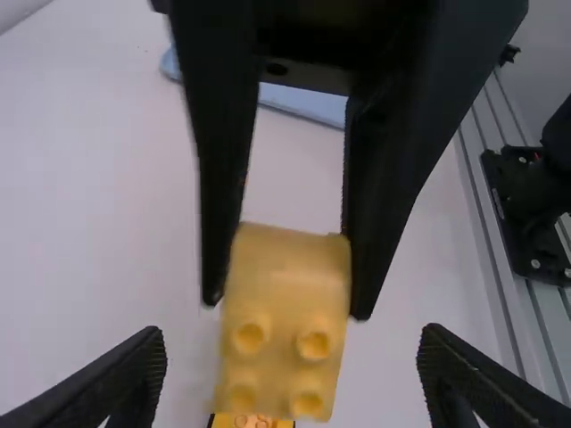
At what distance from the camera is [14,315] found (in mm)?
271

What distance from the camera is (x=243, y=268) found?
0.284ft

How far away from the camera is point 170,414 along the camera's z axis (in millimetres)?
257

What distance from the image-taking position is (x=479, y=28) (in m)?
0.068

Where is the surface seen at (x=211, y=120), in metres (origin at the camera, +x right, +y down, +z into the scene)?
(-0.016, -0.020, 0.070)

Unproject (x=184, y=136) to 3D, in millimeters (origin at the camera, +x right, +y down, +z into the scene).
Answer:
(-135, -100, 430)

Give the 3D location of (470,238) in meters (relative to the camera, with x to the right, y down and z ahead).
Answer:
(0.227, 0.027, 0.444)

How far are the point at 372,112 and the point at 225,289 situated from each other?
6.6 centimetres

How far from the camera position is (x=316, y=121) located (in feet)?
1.676

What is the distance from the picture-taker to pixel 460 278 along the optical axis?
1.318 ft

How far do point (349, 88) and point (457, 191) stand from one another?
42.8cm

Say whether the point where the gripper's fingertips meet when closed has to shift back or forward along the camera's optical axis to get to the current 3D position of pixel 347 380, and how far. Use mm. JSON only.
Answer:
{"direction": "forward", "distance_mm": 208}

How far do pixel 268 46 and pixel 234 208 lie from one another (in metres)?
0.059

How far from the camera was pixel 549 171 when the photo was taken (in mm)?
372

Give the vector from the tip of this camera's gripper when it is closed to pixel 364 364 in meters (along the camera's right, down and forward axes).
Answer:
(0.064, 0.099, 0.221)

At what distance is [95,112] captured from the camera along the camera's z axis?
1.374 feet

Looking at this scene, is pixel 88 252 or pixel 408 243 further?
pixel 408 243

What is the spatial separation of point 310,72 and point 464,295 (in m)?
0.358

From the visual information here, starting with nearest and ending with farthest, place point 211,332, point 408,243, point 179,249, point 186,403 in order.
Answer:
point 186,403 → point 211,332 → point 179,249 → point 408,243

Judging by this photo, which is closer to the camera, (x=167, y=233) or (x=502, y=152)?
(x=167, y=233)

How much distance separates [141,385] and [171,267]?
0.257 m

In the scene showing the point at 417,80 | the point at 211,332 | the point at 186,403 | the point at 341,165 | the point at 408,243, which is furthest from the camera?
the point at 341,165

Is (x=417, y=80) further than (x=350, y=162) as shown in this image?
No

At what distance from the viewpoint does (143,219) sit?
0.348 metres

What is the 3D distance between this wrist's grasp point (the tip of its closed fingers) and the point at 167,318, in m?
0.236

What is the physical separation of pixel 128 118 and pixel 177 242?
0.629 ft

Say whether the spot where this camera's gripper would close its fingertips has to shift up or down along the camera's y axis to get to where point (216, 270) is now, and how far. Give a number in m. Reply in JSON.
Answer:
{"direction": "up", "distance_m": 0.022}
